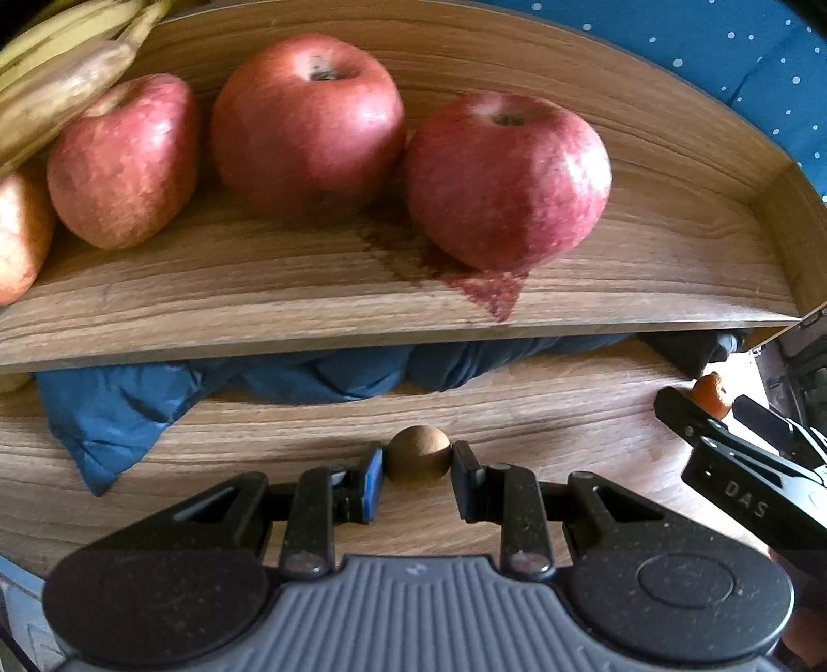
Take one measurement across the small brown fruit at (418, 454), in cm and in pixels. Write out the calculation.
Real span ≈ 2.3 cm
Edge pixels: (418, 425), (418, 487)
Apparent span = 487 - 425 = 62 px
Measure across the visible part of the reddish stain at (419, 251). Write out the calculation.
Real span ≈ 6.2 cm
Edge pixels: (366, 220), (513, 306)
Apparent span = √((513 - 366)² + (306 - 220)²) = 170 px
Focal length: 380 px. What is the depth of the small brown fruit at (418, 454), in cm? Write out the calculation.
Depth = focal length × real span / apparent span = 380 × 2.3 / 62 = 14.1 cm
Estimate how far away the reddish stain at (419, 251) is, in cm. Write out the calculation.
Depth = focal length × real span / apparent span = 380 × 6.2 / 170 = 13.9 cm
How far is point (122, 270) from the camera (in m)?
0.112
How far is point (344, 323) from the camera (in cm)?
12.1
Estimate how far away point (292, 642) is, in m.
0.042
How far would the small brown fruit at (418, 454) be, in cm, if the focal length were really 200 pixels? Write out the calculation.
Depth = focal length × real span / apparent span = 200 × 2.3 / 62 = 7.4 cm
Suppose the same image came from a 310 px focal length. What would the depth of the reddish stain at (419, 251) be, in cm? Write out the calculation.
Depth = focal length × real span / apparent span = 310 × 6.2 / 170 = 11.3 cm
